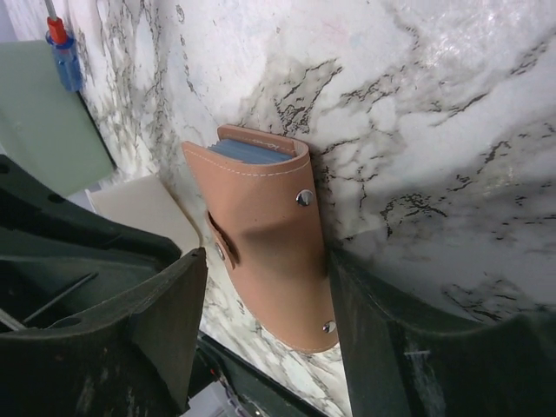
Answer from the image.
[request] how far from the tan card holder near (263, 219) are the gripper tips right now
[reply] Something like 23 mm.
